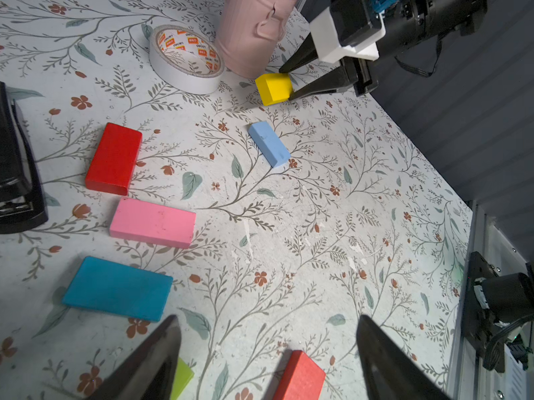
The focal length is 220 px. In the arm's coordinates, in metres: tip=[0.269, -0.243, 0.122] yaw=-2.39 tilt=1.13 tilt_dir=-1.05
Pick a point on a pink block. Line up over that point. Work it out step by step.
Pink block: at (149, 222)
Spot straight below the gripper: (206, 343)
Gap right in the picture ≈ -0.063 m
Gap up in the picture ≈ 0.076 m
Picture right, in the arm's axes = (cos(yaw), sin(yaw)) = (cos(-2.39), sin(-2.39)) = (-0.731, -0.683)
Picture up, in the arm's axes = (-sin(yaw), cos(yaw)) = (0.683, -0.731)
Move = gap right × picture right + gap up × picture up = -0.063 × (-0.731, -0.683) + 0.076 × (0.683, -0.731) = (0.098, -0.013) m
Target = tip + move = (0.269, -0.243) + (0.098, -0.013) = (0.367, -0.256) m
Distance to move = √(0.098² + (-0.013)²) = 0.099 m
Lined up to begin with (within 0.02 m)? 0.099 ≥ 0.02, so no
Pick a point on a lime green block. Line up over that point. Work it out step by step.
Lime green block: at (184, 374)
Spot straight below the gripper: (206, 343)
Gap right in the picture ≈ -0.015 m
Gap up in the picture ≈ -0.017 m
Picture right, in the arm's axes = (cos(yaw), sin(yaw)) = (cos(-2.39), sin(-2.39)) = (-0.731, -0.683)
Picture up, in the arm's axes = (-sin(yaw), cos(yaw)) = (0.683, -0.731)
Move = gap right × picture right + gap up × picture up = -0.015 × (-0.731, -0.683) + (-0.017) × (0.683, -0.731) = (-0.001, 0.023) m
Target = tip + move = (0.269, -0.243) + (-0.001, 0.023) = (0.268, -0.220) m
Distance to move = √((-0.001)² + 0.023²) = 0.023 m
Lined up to begin with (within 0.02 m)? 0.023 ≥ 0.02, so no
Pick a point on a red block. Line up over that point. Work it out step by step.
Red block: at (108, 175)
Spot straight below the gripper: (206, 343)
Gap right in the picture ≈ -0.102 m
Gap up in the picture ≈ 0.108 m
Picture right, in the arm's axes = (cos(yaw), sin(yaw)) = (cos(-2.39), sin(-2.39)) = (-0.731, -0.683)
Picture up, in the arm's axes = (-sin(yaw), cos(yaw)) = (0.683, -0.731)
Move = gap right × picture right + gap up × picture up = -0.102 × (-0.731, -0.683) + 0.108 × (0.683, -0.731) = (0.148, -0.009) m
Target = tip + move = (0.269, -0.243) + (0.148, -0.009) = (0.417, -0.252) m
Distance to move = √(0.148² + (-0.009)²) = 0.148 m
Lined up to begin with (within 0.02 m)? 0.148 ≥ 0.02, so no
